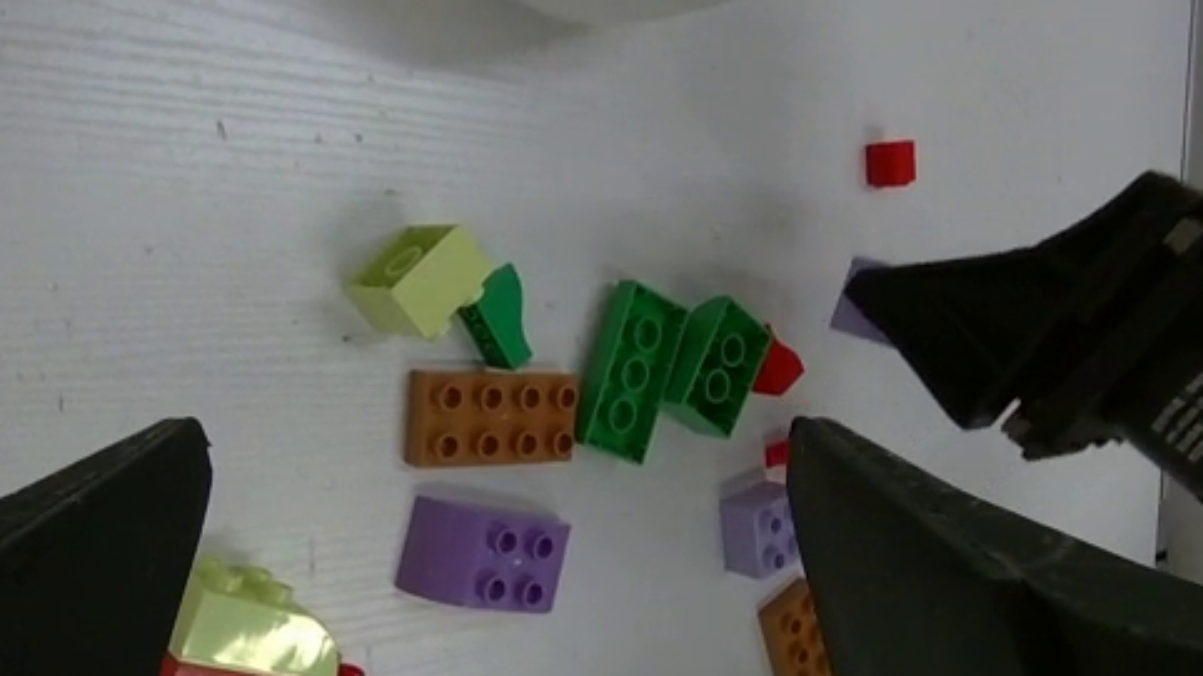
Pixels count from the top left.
To close the gap between the pale yellow-green brick @ (430, 270) and the light purple brick @ (852, 320) by moving only the light purple brick @ (852, 320), which way should the arm slide it in the image, right or left?
Left
Would a block dropped immediately to the image-left of the pale yellow-green brick @ (430, 270) crowd the space between the pale yellow-green brick @ (430, 270) and the light purple brick @ (852, 320)?
No
